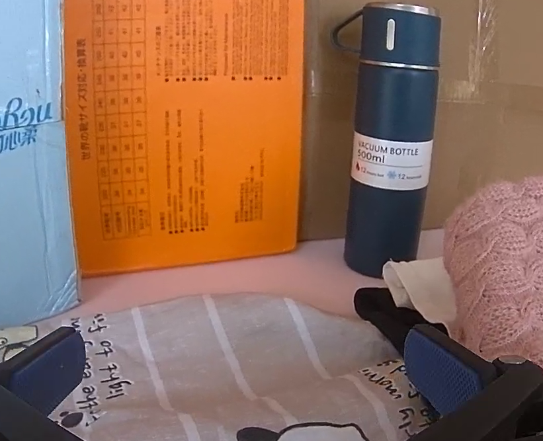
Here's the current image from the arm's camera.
Question: Of the point at (128, 184) and the point at (471, 433), which sits deeper in the scene? Answer in a sentence.
Answer: In terms of distance to the camera, between the point at (128, 184) and the point at (471, 433) the larger belongs to the point at (128, 184).

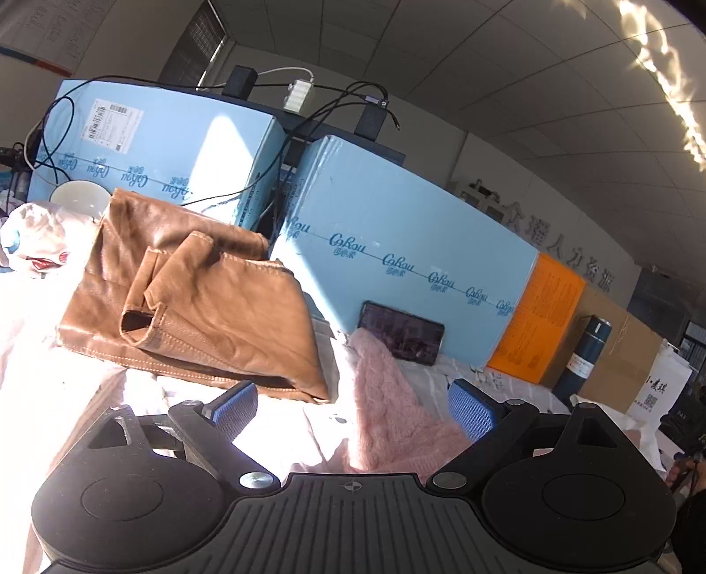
Question: Of the point at (207, 142) and the point at (516, 169), which sits deeper in the scene? Answer in a sentence.
Answer: In terms of distance to the camera, between the point at (207, 142) and the point at (516, 169) the larger belongs to the point at (516, 169).

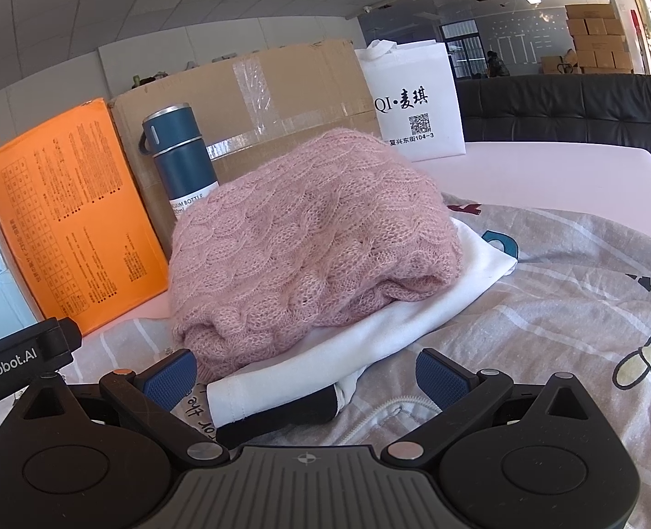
Question: Of the point at (453, 269) and the point at (302, 120), which sits deeper in the scene? Answer in a sentence.
Answer: In terms of distance to the camera, between the point at (453, 269) and the point at (302, 120) the larger belongs to the point at (302, 120).

